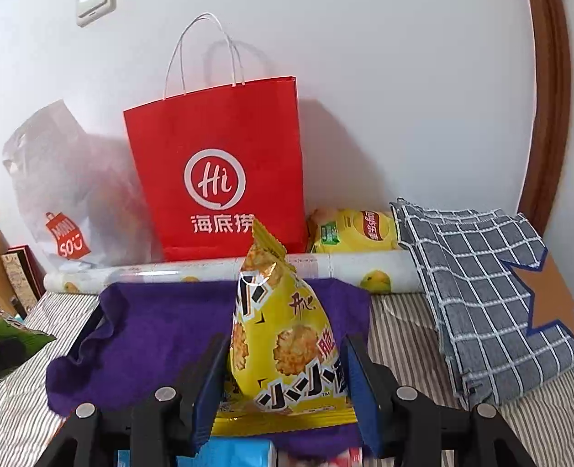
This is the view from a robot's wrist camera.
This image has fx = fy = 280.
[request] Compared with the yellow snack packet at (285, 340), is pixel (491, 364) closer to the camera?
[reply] No.
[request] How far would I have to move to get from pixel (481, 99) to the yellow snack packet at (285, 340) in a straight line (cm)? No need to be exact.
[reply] 51 cm.
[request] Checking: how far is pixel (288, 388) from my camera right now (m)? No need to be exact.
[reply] 0.08 m.
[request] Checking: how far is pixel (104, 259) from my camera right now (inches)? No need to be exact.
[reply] 15 in.
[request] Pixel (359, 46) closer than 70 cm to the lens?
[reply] Yes.
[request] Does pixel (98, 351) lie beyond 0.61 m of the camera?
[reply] No.
